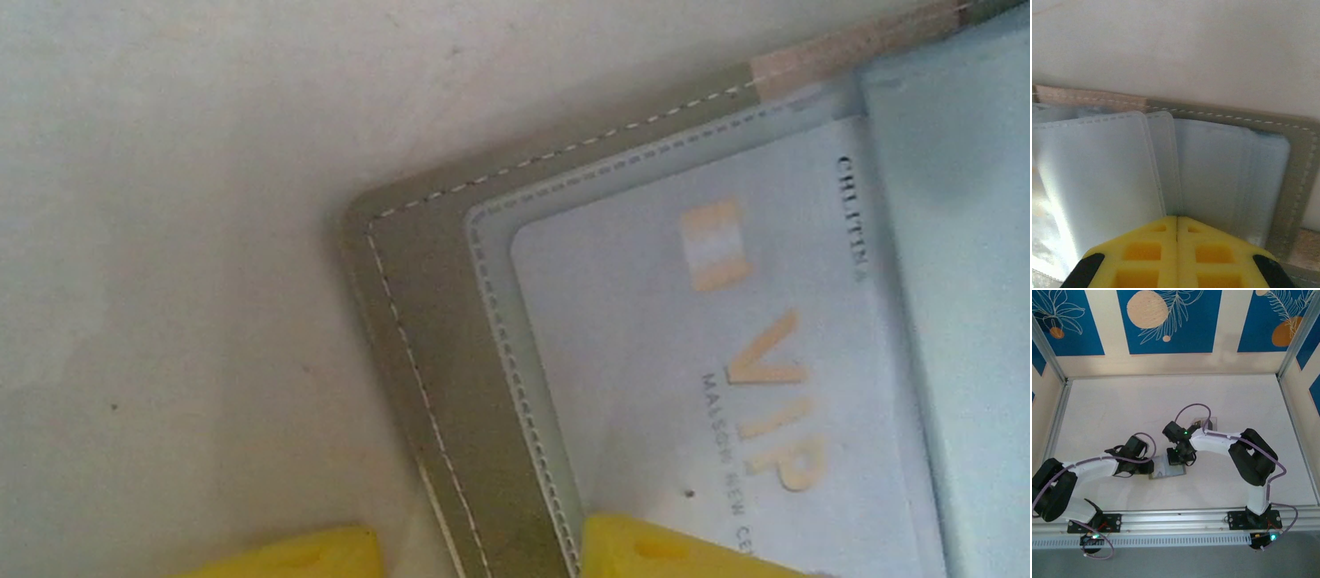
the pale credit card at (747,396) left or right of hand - right
